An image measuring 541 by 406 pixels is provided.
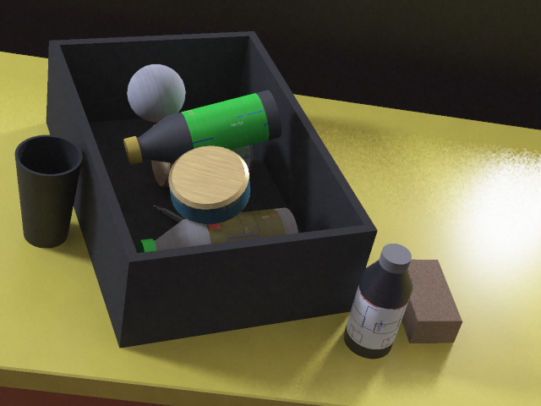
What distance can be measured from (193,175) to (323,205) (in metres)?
0.15

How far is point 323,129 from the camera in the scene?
1380mm

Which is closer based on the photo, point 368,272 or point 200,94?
point 368,272

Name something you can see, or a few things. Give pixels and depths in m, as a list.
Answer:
- box (430, 305): 1.104 m
- cup (47, 190): 1.059 m

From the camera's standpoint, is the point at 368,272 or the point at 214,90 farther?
the point at 214,90

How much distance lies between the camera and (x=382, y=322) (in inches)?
41.09

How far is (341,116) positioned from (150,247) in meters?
0.44

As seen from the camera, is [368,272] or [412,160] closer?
[368,272]

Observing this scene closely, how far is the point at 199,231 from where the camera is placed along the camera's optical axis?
1.08m

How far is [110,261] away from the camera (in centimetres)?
103.1

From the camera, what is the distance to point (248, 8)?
1487 millimetres

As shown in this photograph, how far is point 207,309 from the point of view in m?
1.04

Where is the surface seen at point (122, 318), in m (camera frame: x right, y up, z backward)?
(-0.145, -0.113, -1.008)

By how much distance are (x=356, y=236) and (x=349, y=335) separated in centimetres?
10.9

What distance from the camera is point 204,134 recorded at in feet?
3.69

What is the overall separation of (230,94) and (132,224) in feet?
0.88

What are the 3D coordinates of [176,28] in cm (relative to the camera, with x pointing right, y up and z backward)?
(-13.8, 25.6, -151.0)

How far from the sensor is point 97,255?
3.557 feet
